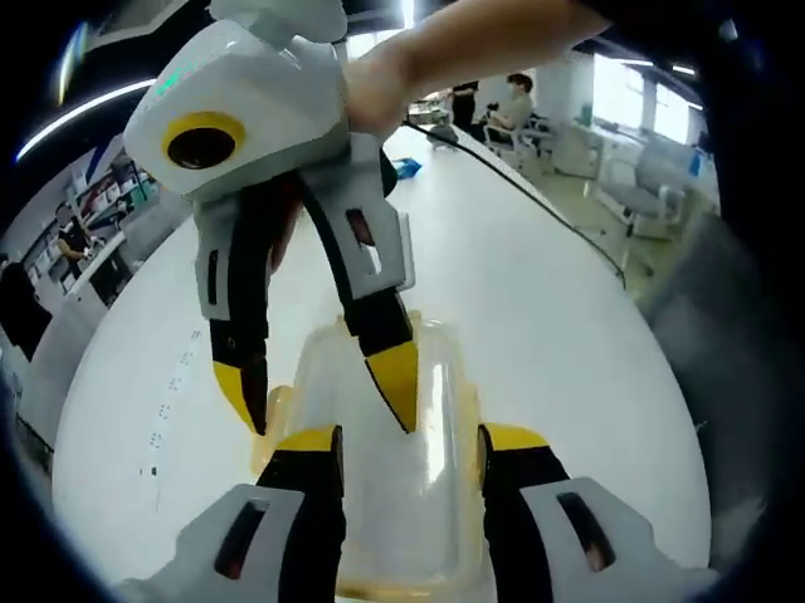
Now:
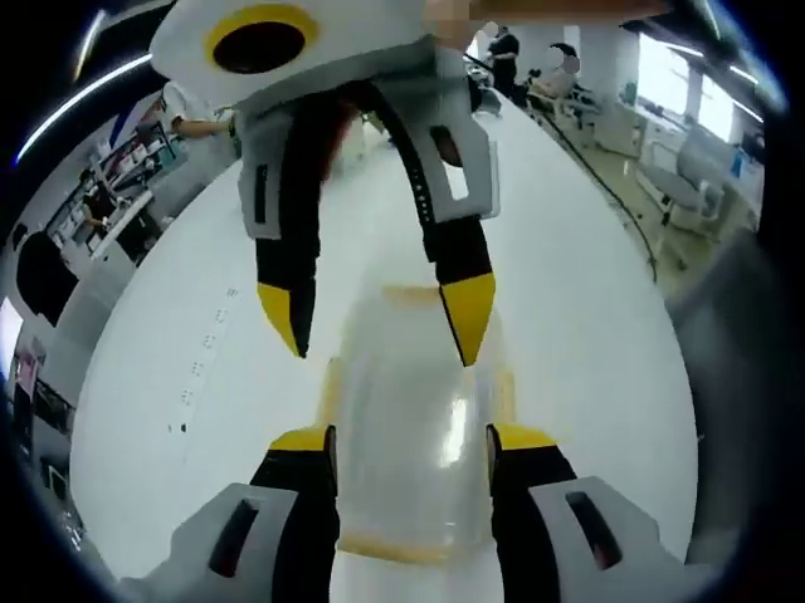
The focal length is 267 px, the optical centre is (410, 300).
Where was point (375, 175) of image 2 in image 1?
hidden
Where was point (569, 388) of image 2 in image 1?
[544, 406]
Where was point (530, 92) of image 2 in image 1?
[488, 125]
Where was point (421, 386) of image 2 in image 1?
[387, 420]
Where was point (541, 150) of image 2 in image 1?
[497, 178]
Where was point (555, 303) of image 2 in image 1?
[520, 324]
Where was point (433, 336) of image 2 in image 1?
hidden
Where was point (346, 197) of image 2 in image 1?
[306, 239]
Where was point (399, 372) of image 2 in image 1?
[362, 408]
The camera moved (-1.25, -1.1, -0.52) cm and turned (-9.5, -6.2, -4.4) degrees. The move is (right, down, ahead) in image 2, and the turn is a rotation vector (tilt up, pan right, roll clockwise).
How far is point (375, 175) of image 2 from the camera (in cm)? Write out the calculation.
In image 1: hidden, so can't triangulate
Estimated depth ≈ 47.7 cm
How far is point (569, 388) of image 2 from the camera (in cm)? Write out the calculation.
In image 1: (544, 406)
Lens distortion: too large to triangulate
Estimated depth ≈ 20.0 cm
